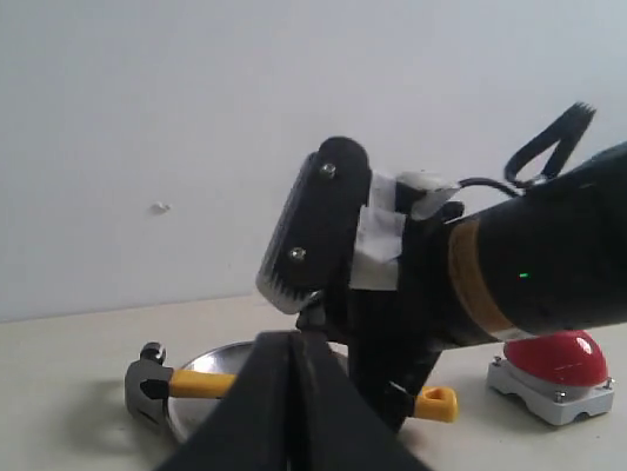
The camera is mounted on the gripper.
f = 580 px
Q1. More than 80 centimetres between the camera and the surface at (55, 40)?
A1. no

Q2. how much farther is the surface at (249, 305) compared to the red button at pixel (554, 364)
Answer in centimeters.
A2. around 19 centimetres

Q3. Who's closer to the camera, the plate at pixel (224, 362) or the surface at (293, 393)?
A3. the surface at (293, 393)

Q4. Which is the far one, the surface at (265, 359) or the surface at (367, 269)?
A4. the surface at (367, 269)

Q5. Checking: how far is the surface at (162, 170) from my camera right now (centimeters)?
A5. around 65 centimetres

Q6. From the camera, how far is the surface at (468, 294) (centimeters)?
A6. around 27 centimetres

Q7. How far does the red button at pixel (554, 364) sit from the plate at pixel (224, 362) (centimeters)?
A7. around 30 centimetres

